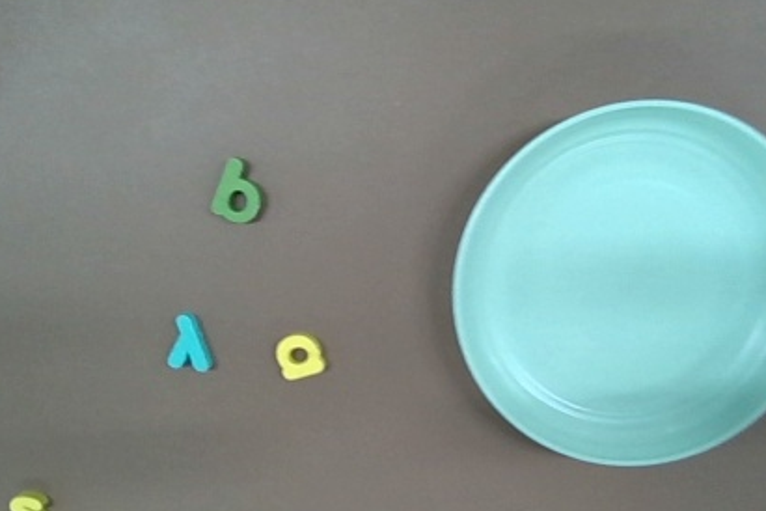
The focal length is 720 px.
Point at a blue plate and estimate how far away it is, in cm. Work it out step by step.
Position in the image: (642, 263)
Edge pixels: (641, 101), (641, 463)
Size in the image = 463 − 101 = 362 px
Real size ≈ 19.7 cm
Distance = focal length × real size ÷ size in the image = 720 × 19.7 ÷ 362 = 39.2 cm
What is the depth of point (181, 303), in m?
0.415
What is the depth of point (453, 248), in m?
0.404
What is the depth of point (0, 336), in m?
0.422
